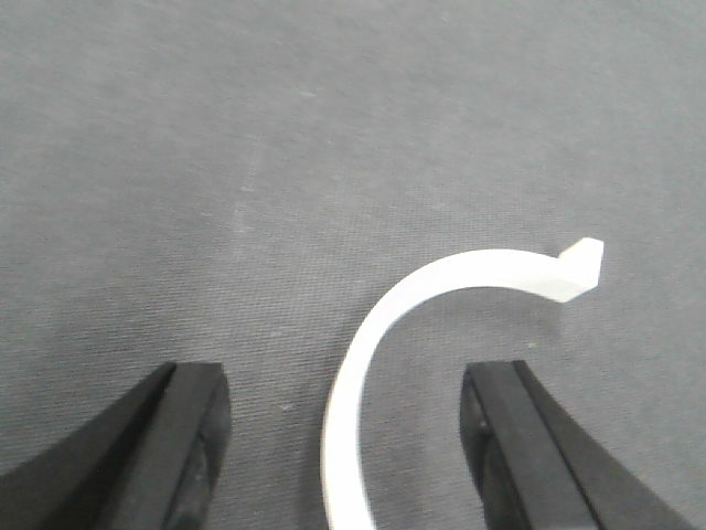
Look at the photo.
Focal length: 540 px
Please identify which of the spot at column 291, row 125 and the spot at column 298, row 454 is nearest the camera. The spot at column 298, row 454.
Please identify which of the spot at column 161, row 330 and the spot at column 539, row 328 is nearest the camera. The spot at column 161, row 330.
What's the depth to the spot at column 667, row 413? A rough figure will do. 24 cm.
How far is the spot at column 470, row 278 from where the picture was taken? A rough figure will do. 24 cm.
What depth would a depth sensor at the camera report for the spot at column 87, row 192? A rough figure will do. 24 cm.
